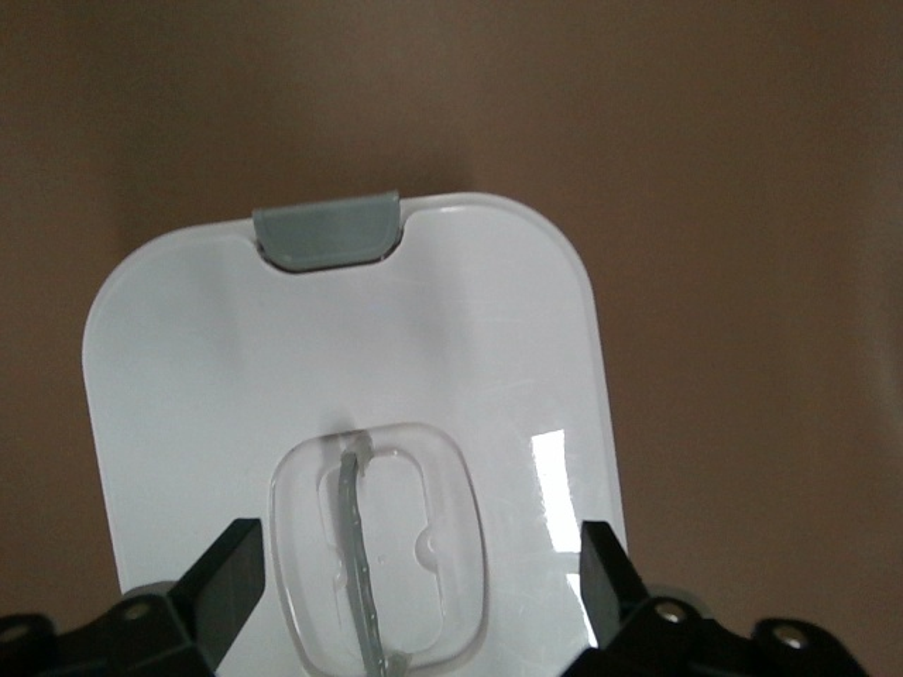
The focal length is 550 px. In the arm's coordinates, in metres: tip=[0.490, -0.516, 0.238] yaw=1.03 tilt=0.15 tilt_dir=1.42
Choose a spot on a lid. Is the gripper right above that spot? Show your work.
Lid: pixel (236, 370)
Going straight down, the gripper lands at: (408, 473)
Error right in the picture ≈ -0.075 m
Error up in the picture ≈ 0.049 m
Picture right, in the arm's axes = (cos(yaw), sin(yaw)) = (cos(1.03), sin(1.03)) = (0.515, 0.857)
Picture up, in the arm's axes = (-sin(yaw), cos(yaw)) = (-0.857, 0.515)
Move = error right * picture right + error up * picture up = -0.075 * (0.515, 0.857) + 0.049 * (-0.857, 0.515) = (-0.081, -0.039) m
Target = tip + move = (0.490, -0.516) + (-0.081, -0.039) = (0.409, -0.555) m
Distance to move = sqrt((-0.081)^2 + (-0.039)^2) = 0.090 m
Lined up (within 0.02 m)? 0.090 >= 0.02, so no
